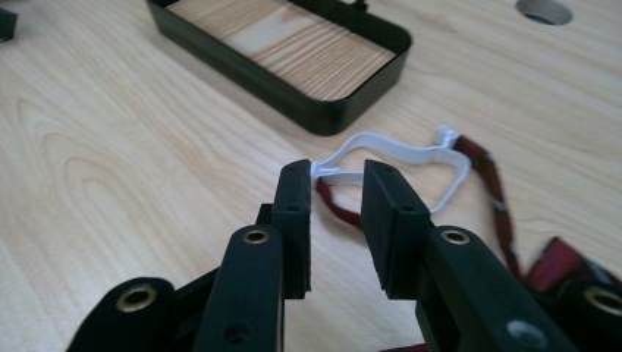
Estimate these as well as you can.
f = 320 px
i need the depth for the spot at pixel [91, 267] About 155 millimeters from the camera.
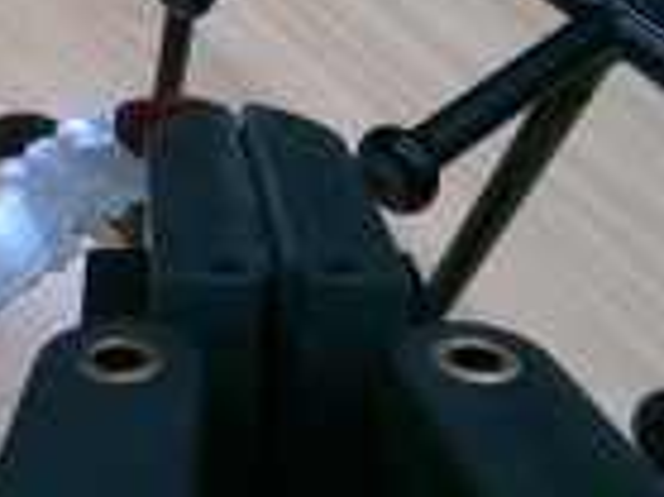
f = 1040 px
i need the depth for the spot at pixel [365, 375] About 83 millimeters from the camera.
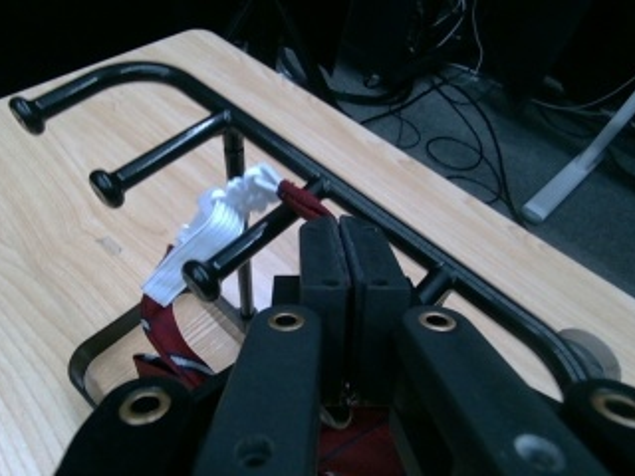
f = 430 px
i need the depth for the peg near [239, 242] About 96 millimeters from the camera.
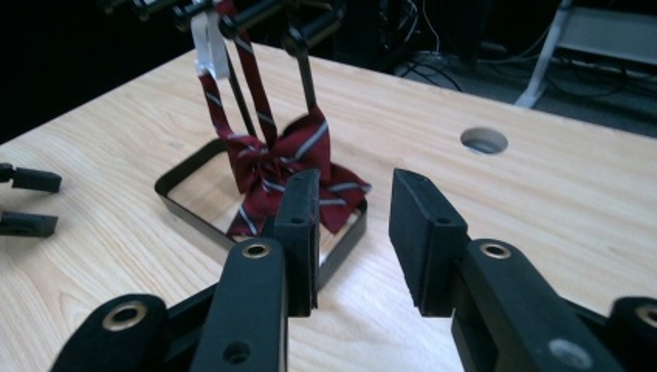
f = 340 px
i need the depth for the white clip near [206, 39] About 237 millimeters from the camera.
